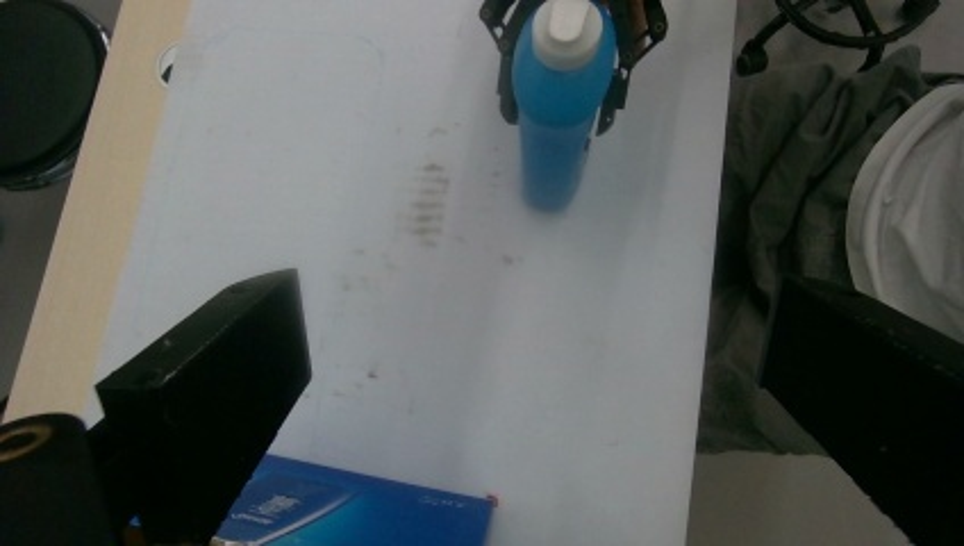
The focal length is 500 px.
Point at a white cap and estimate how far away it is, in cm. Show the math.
Location: (567, 26)
Opposite edges: (533, 35), (601, 35)
Span in pixels = 601 - 533 = 68 px
Physical span ≈ 3.2 cm
Distance = focal length * physical span / span in pixels = 500 * 3.2 / 68 = 23.5 cm
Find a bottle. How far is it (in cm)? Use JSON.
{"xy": [564, 62], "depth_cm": 23.3}
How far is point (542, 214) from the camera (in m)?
0.411
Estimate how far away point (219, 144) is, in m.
0.450
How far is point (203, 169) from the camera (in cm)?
44.7
